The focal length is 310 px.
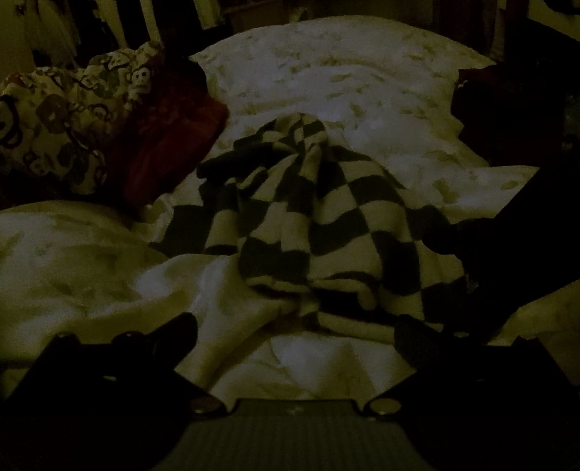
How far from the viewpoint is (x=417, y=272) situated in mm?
244

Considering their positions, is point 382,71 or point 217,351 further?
point 382,71

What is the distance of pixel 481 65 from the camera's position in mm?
489

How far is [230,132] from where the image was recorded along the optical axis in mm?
570

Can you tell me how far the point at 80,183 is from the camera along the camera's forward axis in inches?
14.93

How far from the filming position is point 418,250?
10.02 inches

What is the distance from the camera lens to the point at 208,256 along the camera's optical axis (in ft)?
0.998

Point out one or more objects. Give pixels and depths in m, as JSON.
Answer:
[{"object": "patterned cartoon-print cloth", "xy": [54, 120], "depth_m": 0.332}, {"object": "dark red cloth", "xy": [166, 141], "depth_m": 0.502}, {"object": "black-and-white checkered garment", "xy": [315, 224], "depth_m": 0.289}, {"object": "white bed cover", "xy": [332, 78], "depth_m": 0.569}]

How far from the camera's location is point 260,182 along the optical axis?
14.54 inches

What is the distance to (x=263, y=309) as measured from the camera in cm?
22.9

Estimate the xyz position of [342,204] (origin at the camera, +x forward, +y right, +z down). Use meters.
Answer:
(0.302, 0.052, -0.031)

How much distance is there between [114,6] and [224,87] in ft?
4.595

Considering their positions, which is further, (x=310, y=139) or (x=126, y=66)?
(x=126, y=66)

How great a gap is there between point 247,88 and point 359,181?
0.523m

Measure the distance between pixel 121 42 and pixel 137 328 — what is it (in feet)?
6.440

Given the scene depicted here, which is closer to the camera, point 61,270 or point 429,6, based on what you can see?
point 61,270

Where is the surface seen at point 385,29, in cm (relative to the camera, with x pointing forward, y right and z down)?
(67.5, 25.7, -56.3)

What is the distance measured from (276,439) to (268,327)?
185mm
